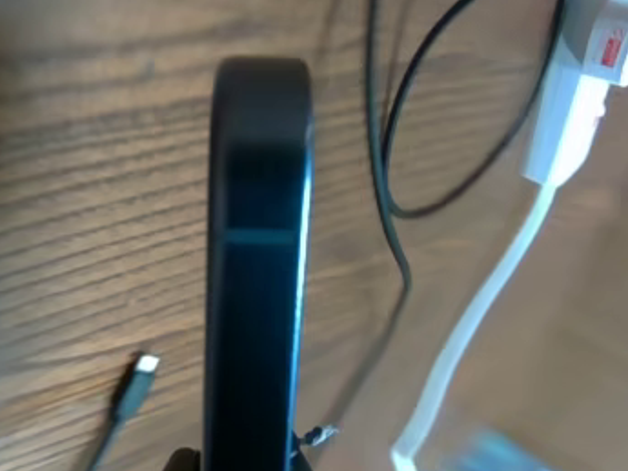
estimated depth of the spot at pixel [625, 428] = 0.905 meters.
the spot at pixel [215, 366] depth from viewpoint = 0.064 meters.
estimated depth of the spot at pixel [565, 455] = 0.960 meters.
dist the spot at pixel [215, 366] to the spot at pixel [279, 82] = 0.031 meters.
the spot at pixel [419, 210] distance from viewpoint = 0.382 meters.
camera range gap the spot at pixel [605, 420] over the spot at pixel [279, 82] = 0.859 meters.
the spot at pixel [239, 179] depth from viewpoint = 0.060 meters.
